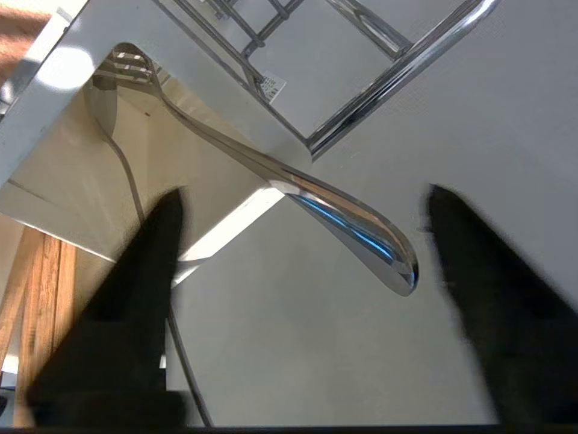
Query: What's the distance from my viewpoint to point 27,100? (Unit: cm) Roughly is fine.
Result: 9 cm.
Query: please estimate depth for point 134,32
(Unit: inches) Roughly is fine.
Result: 4 in.
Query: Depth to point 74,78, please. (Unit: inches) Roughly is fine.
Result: 4 in.
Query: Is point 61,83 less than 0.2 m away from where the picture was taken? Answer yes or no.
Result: Yes.
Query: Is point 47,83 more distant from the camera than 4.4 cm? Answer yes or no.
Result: Yes.
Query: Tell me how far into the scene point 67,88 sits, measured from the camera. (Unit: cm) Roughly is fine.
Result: 9 cm.
